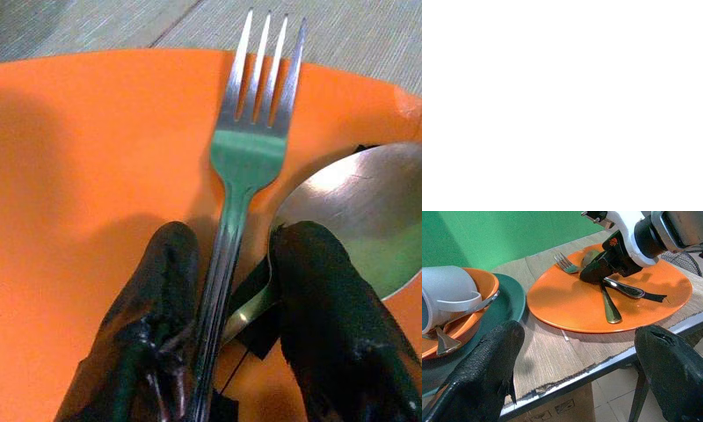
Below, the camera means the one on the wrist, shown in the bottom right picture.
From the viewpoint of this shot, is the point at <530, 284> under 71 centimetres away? Yes
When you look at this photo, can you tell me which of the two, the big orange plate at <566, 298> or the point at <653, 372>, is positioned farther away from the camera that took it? The big orange plate at <566, 298>
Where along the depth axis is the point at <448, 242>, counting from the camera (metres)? 0.350 metres
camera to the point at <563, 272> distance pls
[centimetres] 33.0 centimetres
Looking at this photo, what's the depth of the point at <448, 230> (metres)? 0.339 metres
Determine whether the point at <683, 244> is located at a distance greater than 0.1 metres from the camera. Yes
